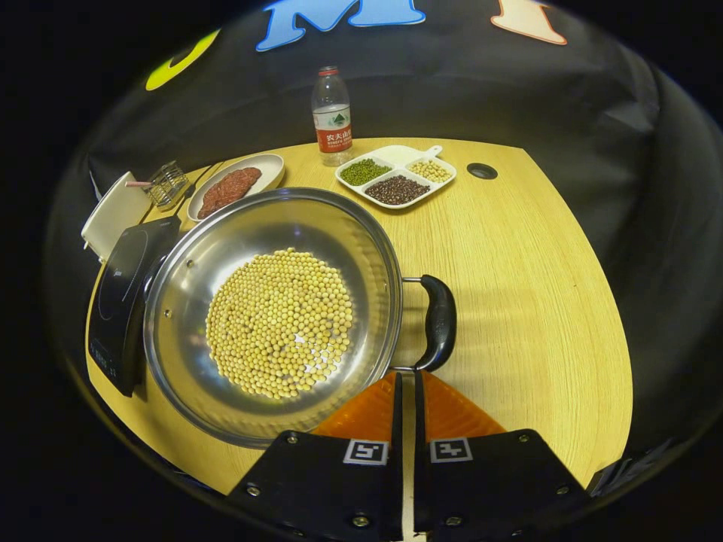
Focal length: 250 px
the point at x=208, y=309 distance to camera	24.1 cm
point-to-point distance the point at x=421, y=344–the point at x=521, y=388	10.7 cm
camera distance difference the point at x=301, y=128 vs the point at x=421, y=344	25.3 cm
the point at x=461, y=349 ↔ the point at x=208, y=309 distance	27.5 cm
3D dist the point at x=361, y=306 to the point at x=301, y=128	49.1 cm
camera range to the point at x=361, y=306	21.5 cm
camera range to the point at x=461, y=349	19.2 cm
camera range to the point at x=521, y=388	15.7 cm
